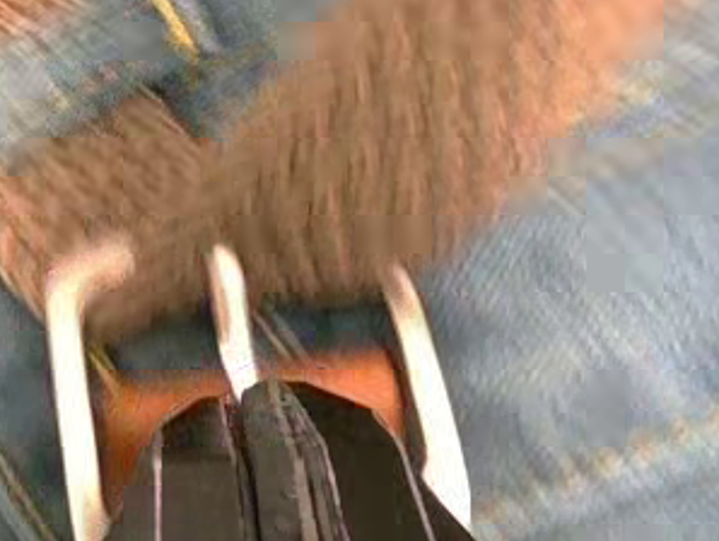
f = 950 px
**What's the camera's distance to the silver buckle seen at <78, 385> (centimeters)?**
9.2 centimeters

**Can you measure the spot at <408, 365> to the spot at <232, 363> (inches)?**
0.7 inches

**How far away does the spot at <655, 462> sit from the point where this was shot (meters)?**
0.109 meters

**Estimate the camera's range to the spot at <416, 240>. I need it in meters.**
0.097 meters

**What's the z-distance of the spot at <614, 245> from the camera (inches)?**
4.6 inches

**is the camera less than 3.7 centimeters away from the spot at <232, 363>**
no

